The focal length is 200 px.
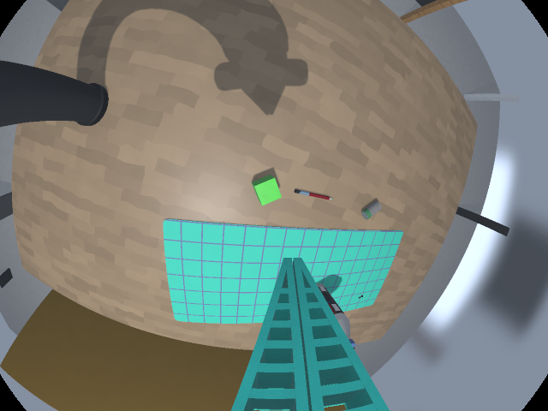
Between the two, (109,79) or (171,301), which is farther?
(171,301)

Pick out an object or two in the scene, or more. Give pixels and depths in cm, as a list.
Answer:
- battery [371, 210]: 45.9 cm
- block [266, 189]: 36.2 cm
- pen [312, 194]: 42.3 cm

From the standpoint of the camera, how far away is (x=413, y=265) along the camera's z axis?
0.634 metres

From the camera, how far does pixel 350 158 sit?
1.409ft

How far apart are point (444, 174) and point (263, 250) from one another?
69.7 cm

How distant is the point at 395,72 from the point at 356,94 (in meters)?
0.175

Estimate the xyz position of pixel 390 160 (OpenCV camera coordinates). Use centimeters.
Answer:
(31.0, -11.9, 46.0)

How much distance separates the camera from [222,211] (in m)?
0.395

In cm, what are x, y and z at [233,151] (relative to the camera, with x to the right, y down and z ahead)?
(-7.7, -10.2, 36.6)

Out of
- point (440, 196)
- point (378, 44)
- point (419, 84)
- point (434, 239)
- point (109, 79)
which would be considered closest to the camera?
point (109, 79)

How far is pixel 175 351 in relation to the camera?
597 mm

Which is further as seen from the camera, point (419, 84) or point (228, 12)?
point (419, 84)

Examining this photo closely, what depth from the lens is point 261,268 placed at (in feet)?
1.485

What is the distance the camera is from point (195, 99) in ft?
1.046

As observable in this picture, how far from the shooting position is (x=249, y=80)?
331 mm

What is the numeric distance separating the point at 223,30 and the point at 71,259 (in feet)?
2.179

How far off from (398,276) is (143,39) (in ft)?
3.352

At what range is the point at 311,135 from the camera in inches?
15.46
